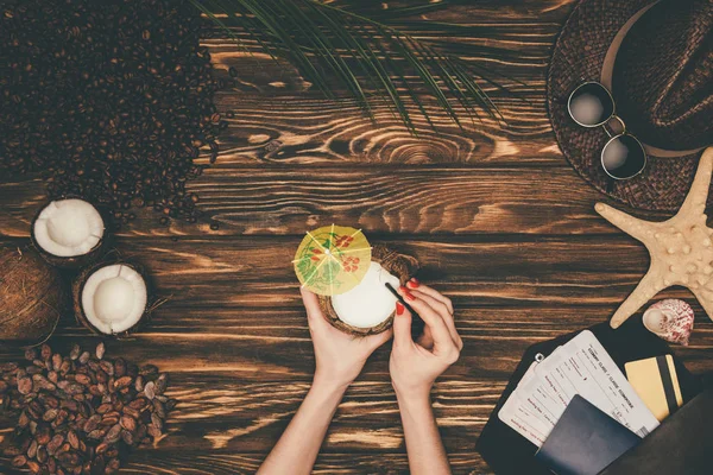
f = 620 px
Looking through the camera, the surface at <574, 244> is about 80.0 centimetres away.
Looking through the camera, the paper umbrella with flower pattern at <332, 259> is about 62.8 centimetres away.
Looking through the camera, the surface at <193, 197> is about 78.3 centimetres away.
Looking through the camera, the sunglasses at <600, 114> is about 72.3 centimetres away.
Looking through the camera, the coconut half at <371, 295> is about 67.9 centimetres away.
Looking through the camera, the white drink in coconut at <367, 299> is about 67.8 centimetres away.
